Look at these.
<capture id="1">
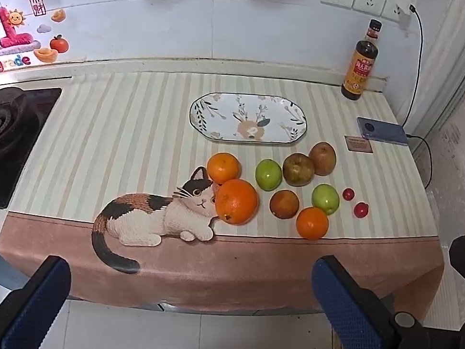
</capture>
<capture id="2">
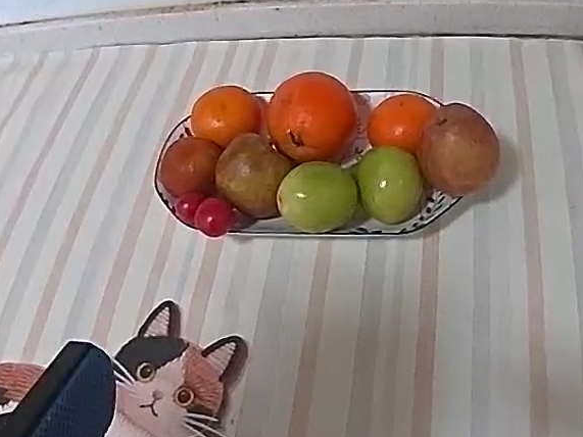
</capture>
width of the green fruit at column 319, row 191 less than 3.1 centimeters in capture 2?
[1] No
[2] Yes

1

